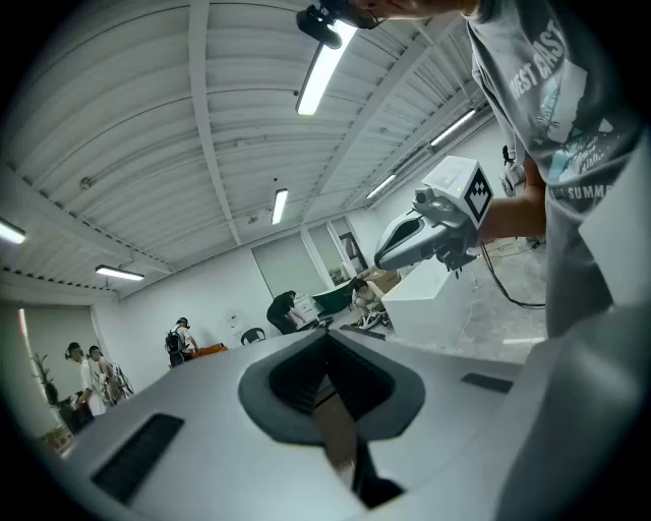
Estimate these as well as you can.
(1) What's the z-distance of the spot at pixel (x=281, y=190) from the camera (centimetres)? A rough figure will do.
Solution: 217 cm
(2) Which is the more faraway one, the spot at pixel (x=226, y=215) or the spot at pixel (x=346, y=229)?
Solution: the spot at pixel (x=346, y=229)
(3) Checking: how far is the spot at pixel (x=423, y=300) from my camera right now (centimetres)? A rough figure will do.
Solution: 128 cm
